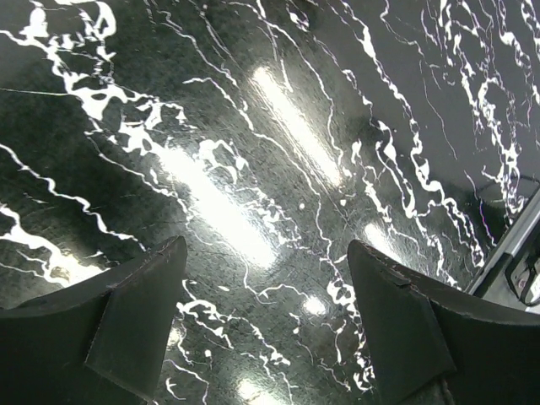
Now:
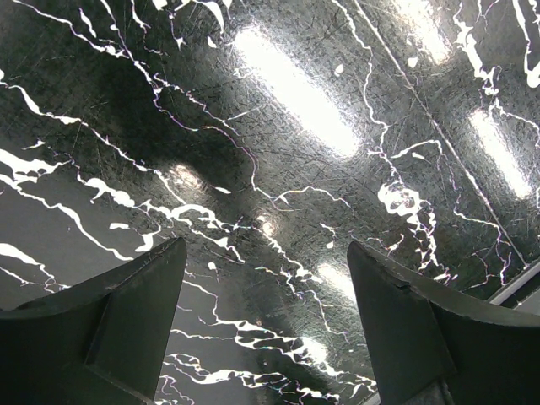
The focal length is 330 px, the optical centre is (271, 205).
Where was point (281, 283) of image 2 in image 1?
[259, 366]
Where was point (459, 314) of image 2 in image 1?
on the gripper
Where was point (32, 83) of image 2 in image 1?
[106, 212]
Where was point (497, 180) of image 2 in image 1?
hidden
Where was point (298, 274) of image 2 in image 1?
[272, 358]
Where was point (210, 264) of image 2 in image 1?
[207, 352]
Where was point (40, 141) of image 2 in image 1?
[99, 252]
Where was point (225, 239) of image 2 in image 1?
[221, 328]
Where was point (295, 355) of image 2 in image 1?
out of view
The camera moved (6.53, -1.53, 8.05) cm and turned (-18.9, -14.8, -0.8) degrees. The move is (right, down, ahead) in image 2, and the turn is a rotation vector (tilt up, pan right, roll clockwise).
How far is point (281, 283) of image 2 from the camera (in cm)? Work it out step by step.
Match in image 1: (259, 366)
Lens distortion: small
Without the rotation = (259, 366) rotated by (18.9, 14.8, 0.8) degrees = (342, 248)
Disparity in x = 342 - 281 = 61 px
Pixels from centre = 342 - 271 = 71 px
Depth = (focal length * move right - pixels from centre * move ahead) / disparity = (330 * 6.53 - 71 * 8.05) / 61 = (2154.9 - 571.55) / 61 = 1583.35 / 61 = 26.0 cm
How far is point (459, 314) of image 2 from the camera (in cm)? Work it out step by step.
Match in image 1: it moves with the camera, so can't triangulate
Depth: about 6.9 cm
